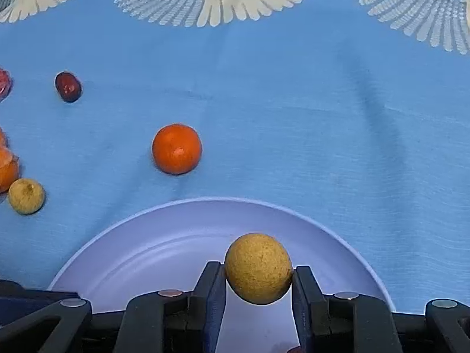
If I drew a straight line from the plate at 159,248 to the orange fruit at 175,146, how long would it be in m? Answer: Roughly 0.079 m in a straight line.
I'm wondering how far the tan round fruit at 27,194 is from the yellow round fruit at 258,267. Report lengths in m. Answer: roughly 0.221 m
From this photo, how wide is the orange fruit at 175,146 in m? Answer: Somewhere near 0.036 m.
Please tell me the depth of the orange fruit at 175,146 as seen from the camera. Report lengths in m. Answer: I'd estimate 0.310 m.
